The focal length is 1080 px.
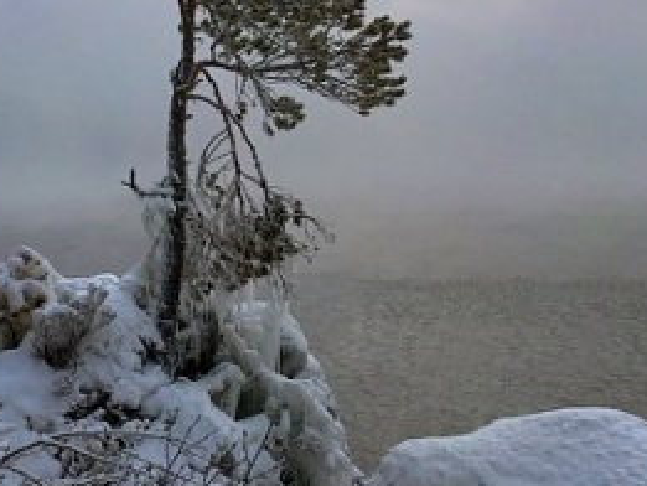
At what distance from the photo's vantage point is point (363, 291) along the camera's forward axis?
5408 centimetres

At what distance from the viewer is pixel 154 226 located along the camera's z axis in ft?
47.5

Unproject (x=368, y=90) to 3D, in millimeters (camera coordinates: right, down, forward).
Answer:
(618, -2044, 14408)

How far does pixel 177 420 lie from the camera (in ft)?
41.3

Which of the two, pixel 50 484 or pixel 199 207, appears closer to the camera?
pixel 50 484

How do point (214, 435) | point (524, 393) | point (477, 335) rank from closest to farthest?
point (214, 435)
point (524, 393)
point (477, 335)

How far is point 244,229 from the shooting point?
47.5 ft

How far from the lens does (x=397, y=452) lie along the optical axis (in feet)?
46.4

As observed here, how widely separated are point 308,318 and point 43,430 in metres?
34.6

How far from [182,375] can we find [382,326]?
31.6m

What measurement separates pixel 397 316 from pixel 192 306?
33504 millimetres

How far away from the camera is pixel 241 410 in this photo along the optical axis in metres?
14.1

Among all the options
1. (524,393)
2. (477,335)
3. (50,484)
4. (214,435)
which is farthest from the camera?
(477,335)

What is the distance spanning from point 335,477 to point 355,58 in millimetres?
5402

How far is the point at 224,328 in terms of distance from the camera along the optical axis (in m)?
14.2

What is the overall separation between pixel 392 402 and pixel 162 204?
20090mm

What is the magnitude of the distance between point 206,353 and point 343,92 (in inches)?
152

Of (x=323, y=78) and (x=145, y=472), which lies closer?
(x=145, y=472)

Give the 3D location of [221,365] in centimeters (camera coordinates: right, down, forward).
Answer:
(-125, 155, 1395)

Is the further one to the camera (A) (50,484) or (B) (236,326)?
(B) (236,326)

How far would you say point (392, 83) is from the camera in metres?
14.4

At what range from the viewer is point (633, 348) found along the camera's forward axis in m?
42.3

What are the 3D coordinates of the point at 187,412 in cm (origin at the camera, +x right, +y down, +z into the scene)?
(-157, 199, 1300)
